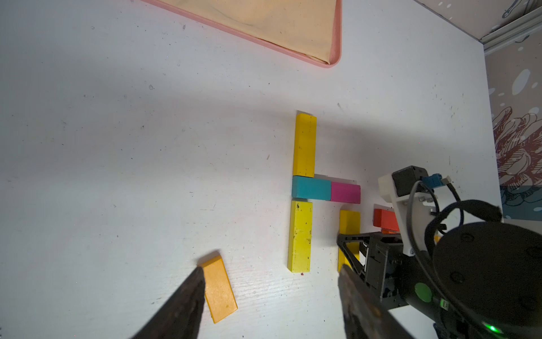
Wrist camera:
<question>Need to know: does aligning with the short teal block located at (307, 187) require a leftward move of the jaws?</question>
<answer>no</answer>
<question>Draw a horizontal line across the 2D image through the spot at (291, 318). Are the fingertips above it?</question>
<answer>yes</answer>
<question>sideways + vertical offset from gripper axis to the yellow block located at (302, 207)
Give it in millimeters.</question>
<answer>right 46 millimetres, down 82 millimetres</answer>
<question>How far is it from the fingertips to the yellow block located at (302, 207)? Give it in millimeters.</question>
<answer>179 millimetres</answer>
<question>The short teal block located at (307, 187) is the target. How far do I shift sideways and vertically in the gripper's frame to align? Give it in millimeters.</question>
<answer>right 55 millimetres, down 62 millimetres</answer>
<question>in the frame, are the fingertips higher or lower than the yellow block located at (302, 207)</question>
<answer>lower</answer>
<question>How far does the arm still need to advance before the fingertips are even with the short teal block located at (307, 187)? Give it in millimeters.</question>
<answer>170 millimetres</answer>
